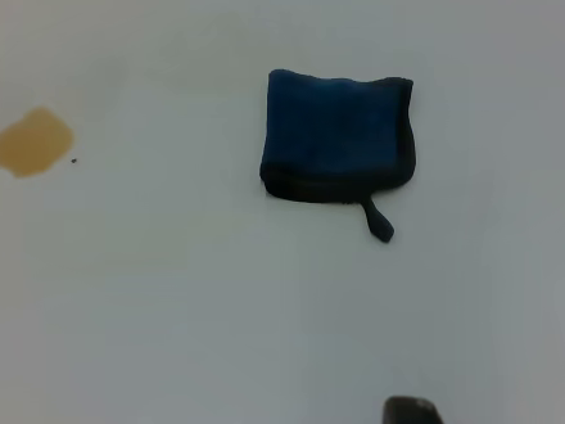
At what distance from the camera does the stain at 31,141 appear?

Estimated at 23.7 inches.

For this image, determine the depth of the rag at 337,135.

Maybe 23.0 inches.

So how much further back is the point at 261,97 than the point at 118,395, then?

5.7 inches, approximately.

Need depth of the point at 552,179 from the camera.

22.4 inches or so.

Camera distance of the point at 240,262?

Somewhere near 21.0 inches.

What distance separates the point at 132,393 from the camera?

Maybe 18.9 inches.

